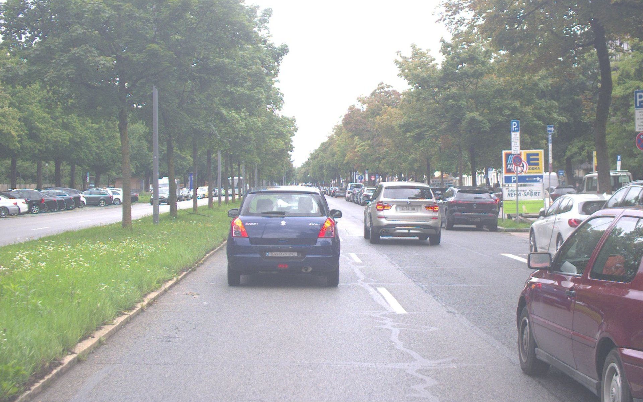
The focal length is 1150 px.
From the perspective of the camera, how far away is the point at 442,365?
379 inches

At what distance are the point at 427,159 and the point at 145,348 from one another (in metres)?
67.6

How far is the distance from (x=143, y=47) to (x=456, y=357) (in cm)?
1812

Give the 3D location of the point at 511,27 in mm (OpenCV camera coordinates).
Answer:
(4225, -3702, 25233)

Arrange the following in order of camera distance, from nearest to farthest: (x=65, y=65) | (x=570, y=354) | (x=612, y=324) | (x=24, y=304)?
(x=612, y=324), (x=570, y=354), (x=24, y=304), (x=65, y=65)

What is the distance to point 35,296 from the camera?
12.0m

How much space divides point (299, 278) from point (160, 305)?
3209 millimetres

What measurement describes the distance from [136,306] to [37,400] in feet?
16.7

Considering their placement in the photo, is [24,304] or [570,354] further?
[24,304]

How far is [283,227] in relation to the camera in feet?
52.8

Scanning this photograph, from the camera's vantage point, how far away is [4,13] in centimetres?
2778

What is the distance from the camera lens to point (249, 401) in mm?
7995

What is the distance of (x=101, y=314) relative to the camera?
1107cm

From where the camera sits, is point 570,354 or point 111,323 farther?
point 111,323

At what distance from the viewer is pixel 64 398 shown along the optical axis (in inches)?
316

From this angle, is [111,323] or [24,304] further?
[111,323]

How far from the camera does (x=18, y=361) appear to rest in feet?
25.8

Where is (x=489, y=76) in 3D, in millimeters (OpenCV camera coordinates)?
(7245, -5101, 48952)

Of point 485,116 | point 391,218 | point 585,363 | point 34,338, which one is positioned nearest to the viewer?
point 585,363

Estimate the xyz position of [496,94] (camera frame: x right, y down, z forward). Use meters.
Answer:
(7.55, -4.30, 48.84)

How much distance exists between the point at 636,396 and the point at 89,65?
21637 millimetres

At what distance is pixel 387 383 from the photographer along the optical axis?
889 cm

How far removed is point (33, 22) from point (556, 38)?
47.0 ft
